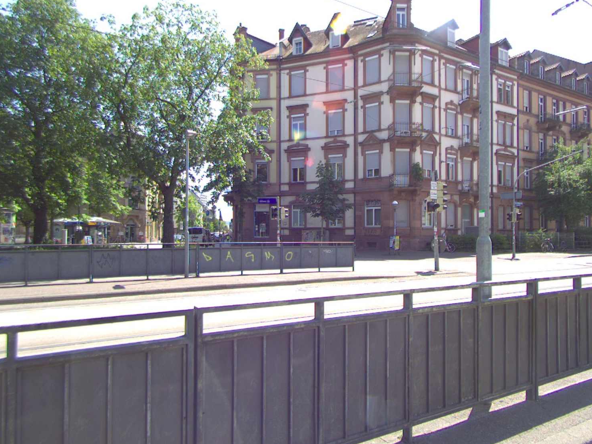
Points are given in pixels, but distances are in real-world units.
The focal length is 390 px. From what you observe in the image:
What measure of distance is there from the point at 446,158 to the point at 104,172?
2599cm

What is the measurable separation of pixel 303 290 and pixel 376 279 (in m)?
3.32

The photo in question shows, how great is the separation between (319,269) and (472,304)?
599cm

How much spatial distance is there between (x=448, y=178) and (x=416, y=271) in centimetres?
2123

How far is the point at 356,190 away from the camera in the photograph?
1249 inches

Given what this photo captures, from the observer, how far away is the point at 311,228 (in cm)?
3273

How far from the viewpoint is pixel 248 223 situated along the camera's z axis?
34.4 metres

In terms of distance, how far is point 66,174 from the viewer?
22421mm

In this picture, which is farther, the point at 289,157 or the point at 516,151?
the point at 516,151

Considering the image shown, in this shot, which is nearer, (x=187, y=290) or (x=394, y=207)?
(x=187, y=290)

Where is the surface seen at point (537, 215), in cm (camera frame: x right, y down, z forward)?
(2420, -66, 3998)

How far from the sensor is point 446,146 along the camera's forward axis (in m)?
32.8

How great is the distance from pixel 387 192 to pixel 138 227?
4819 centimetres

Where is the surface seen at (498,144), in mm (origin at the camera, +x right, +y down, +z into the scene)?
(18356, -6783, 36094)

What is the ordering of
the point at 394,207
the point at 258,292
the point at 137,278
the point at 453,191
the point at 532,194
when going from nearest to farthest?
the point at 258,292 → the point at 137,278 → the point at 394,207 → the point at 453,191 → the point at 532,194

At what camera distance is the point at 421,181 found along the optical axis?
30.9 metres

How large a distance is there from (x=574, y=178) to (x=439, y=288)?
101 feet

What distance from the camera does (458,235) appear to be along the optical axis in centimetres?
3018

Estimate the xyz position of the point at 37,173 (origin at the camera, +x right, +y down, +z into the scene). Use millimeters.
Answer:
(-13479, -2418, 20261)

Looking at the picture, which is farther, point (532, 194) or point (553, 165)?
point (532, 194)

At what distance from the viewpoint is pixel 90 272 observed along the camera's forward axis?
10.2 m

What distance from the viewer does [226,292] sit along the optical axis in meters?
9.37

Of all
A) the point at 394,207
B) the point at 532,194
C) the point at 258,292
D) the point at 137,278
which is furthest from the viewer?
the point at 532,194
